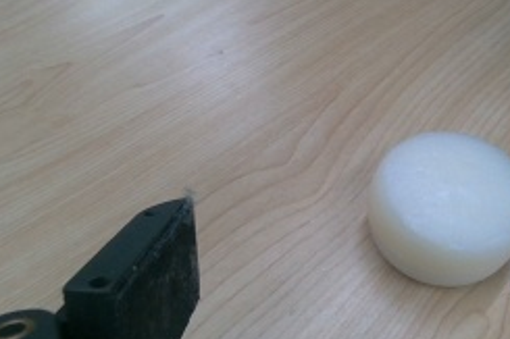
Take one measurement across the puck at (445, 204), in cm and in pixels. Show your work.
Real size ~ 6.7 cm
Endpoints: (425, 283), (463, 134)
Apparent size = sqrt((463 - 425)**2 + (283 - 134)**2) = 154 px
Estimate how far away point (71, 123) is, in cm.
25.4
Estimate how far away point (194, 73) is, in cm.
27.8
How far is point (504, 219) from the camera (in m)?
0.175
